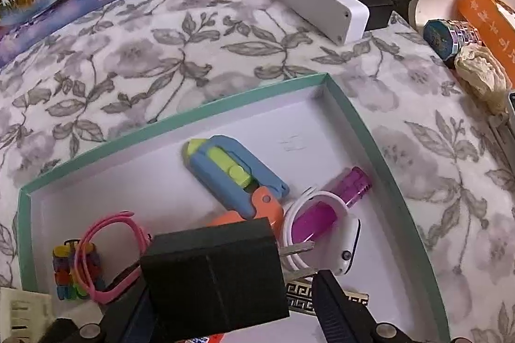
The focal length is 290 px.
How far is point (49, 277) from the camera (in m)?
0.206
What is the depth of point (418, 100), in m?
0.225
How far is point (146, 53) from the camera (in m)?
0.275
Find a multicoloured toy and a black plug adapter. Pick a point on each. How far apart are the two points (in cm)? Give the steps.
Multicoloured toy: pixel (63, 254), depth ~ 17.5 cm
Black plug adapter: pixel (213, 279), depth ~ 10.1 cm
Gap in the image plane ~ 11.4 cm
Depth gap = 17.5 - 10.1 = 7.4 cm
Total distance = sqrt(gap in the image plane**2 + depth gap**2) = sqrt(11.4**2 + 7.4**2) = 13.6 cm
